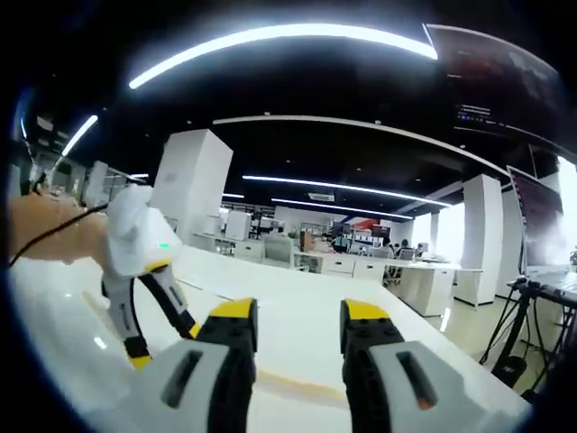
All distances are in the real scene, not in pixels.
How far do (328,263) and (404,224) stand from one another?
3.70 m

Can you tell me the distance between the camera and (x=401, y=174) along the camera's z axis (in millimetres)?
3833

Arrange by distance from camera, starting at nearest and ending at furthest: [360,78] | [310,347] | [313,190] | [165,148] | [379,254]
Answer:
[310,347] → [360,78] → [165,148] → [379,254] → [313,190]

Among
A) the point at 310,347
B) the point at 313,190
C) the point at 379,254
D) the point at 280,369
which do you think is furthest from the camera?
the point at 313,190

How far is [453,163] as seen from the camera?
278.7cm

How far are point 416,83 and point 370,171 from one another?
8.409ft

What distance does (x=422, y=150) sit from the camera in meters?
2.76

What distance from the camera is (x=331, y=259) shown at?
7.513 feet

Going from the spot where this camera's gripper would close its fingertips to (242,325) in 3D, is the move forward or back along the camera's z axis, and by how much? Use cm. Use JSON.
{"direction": "back", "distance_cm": 5.6}

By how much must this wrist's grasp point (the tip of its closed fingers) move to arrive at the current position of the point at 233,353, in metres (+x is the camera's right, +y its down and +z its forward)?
(-0.036, -0.006, -0.073)

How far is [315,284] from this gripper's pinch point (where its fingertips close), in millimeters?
671

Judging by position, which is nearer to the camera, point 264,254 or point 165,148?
point 264,254

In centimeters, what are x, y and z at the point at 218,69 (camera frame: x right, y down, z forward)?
(-106.1, -195.0, 173.8)

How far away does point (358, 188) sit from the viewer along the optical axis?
473.5 centimetres

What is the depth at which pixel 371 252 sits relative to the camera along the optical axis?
13.508 feet

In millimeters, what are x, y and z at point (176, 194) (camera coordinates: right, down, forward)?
(-2113, -417, 2734)

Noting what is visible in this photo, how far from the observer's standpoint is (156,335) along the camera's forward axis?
7.31 inches

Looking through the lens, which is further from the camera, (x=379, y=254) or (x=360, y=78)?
(x=379, y=254)

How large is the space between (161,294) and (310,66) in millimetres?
2466

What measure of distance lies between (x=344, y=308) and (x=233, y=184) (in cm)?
527.5

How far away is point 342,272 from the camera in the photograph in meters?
2.24

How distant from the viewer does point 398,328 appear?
350 millimetres

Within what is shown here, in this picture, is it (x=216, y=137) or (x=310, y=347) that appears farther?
(x=216, y=137)

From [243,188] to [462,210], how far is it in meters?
5.92

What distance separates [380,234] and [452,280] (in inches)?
102.08

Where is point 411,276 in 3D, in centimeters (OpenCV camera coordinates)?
(197.6, 102.0, 281.9)

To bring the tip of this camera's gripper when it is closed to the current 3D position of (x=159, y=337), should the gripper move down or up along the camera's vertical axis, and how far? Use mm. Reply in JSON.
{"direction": "down", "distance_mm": 124}
